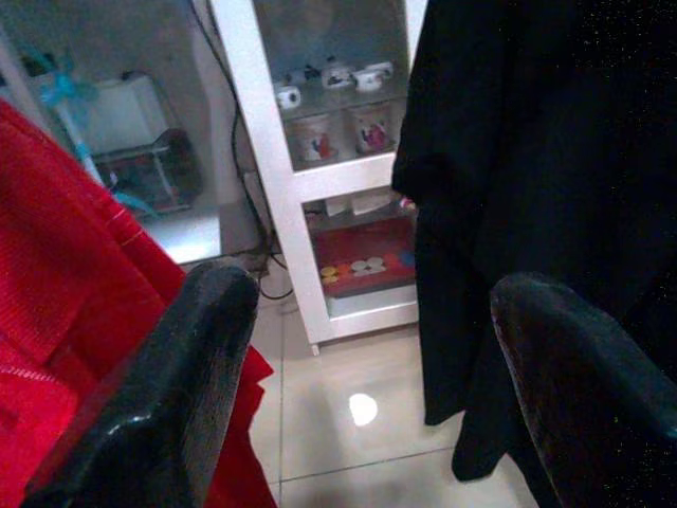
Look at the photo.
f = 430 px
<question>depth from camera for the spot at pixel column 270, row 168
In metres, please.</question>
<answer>0.767</answer>
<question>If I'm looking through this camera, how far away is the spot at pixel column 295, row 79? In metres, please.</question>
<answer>0.833</answer>
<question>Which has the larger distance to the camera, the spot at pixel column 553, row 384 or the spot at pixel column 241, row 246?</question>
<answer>spot at pixel column 241, row 246</answer>
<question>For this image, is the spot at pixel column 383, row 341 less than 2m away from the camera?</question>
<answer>yes</answer>
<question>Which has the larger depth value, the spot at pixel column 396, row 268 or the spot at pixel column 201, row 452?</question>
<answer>spot at pixel column 396, row 268</answer>
